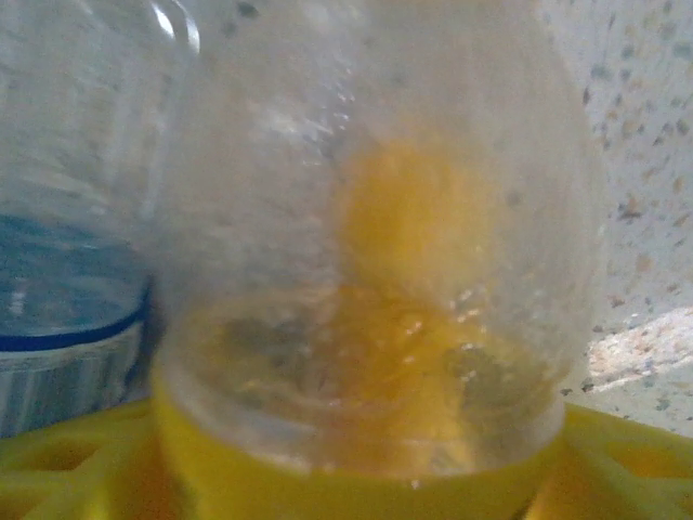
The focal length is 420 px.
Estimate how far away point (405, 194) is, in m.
0.097
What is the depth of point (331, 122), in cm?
9.8
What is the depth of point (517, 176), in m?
0.092
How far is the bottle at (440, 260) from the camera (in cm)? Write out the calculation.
Physical span ≈ 10.2 cm
Edges: (175, 260), (600, 260)
Span in the image = 600 - 175 = 425 px
Distance from the camera = focal length · physical span / span in the image = 420 · 10.2 / 425 = 10.1 cm
